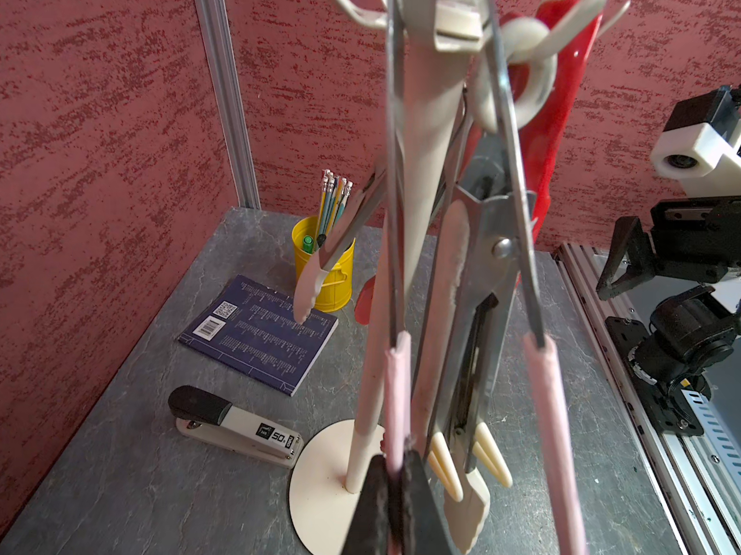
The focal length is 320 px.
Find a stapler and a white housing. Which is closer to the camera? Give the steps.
Stapler: at (236, 428), depth ~ 35.2 cm
White housing: at (705, 154), depth ~ 22.3 cm
Depths: 22.3 < 35.2
Closer to the camera: white housing
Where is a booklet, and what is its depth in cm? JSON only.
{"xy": [261, 334], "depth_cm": 47.7}
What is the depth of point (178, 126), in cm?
47.9
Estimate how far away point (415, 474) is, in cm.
8.3
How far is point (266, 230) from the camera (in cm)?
64.9
